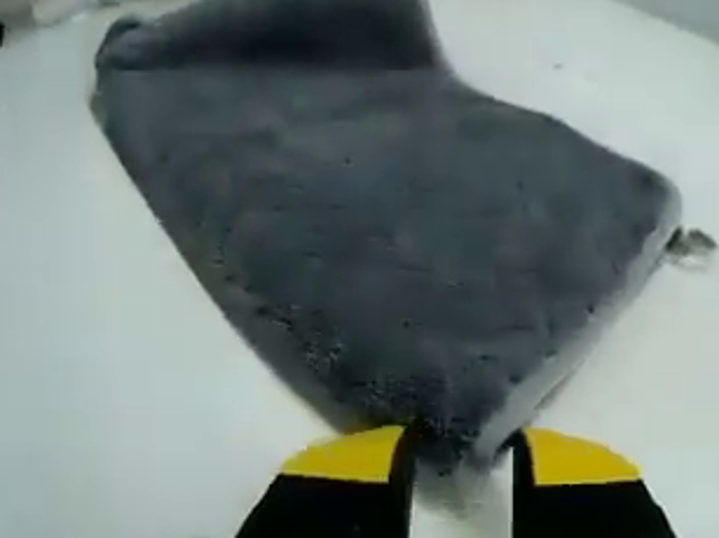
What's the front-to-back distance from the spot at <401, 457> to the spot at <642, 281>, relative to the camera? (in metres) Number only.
0.082
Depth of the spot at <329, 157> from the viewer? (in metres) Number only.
0.204
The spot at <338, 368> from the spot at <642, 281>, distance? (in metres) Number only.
0.130
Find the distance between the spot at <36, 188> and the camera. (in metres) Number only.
0.214
